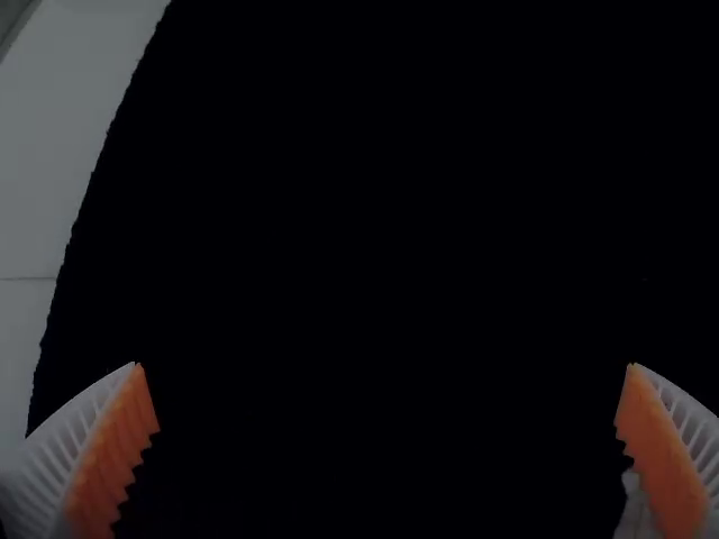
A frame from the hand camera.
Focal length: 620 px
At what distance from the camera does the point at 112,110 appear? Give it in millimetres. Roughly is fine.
Close to 398 mm.
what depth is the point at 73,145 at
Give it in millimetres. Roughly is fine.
It's roughly 385 mm from the lens.
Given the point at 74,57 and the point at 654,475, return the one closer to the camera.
The point at 654,475 is nearer the lens.
